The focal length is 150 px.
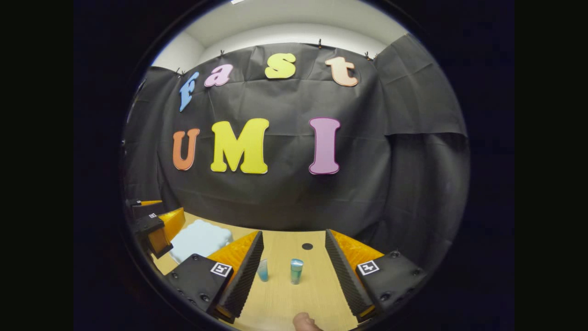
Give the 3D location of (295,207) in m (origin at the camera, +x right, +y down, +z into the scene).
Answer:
(0.015, 0.169, 0.802)

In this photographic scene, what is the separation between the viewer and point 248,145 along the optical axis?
74.5 centimetres

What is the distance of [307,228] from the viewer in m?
0.83

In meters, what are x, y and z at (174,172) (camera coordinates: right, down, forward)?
(-0.833, -0.054, 0.818)

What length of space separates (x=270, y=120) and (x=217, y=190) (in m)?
0.55

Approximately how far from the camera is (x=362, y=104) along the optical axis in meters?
0.68

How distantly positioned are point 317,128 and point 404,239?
874mm

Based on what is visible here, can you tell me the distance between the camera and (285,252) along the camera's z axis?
64.6cm

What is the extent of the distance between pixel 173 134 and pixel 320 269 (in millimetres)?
1271

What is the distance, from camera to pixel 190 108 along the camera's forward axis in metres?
0.73

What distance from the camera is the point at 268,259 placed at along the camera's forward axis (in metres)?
0.59

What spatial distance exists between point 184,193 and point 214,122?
573mm

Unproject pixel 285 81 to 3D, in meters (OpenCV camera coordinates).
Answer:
(-0.041, -0.615, 0.672)

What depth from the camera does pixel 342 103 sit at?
67.8cm

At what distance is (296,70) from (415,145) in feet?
2.69

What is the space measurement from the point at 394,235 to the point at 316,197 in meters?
0.58

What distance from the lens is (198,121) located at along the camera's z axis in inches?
29.64

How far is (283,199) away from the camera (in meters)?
0.80
